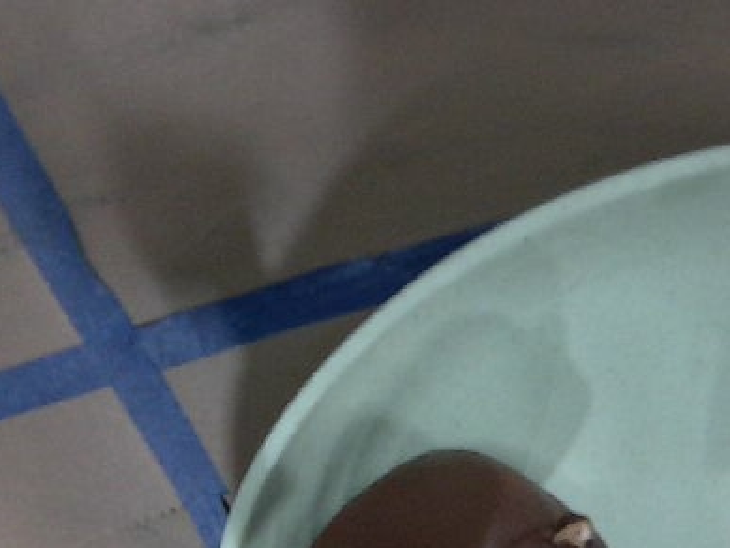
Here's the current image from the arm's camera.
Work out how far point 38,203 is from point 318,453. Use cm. Approximately 6.3 cm
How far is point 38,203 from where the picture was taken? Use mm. Approximately 149 mm
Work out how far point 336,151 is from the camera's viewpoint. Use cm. Approximately 14.5 cm
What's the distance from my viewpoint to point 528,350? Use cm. Approximately 16.0 cm
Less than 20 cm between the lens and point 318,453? Yep
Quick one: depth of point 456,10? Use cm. Approximately 13.4 cm
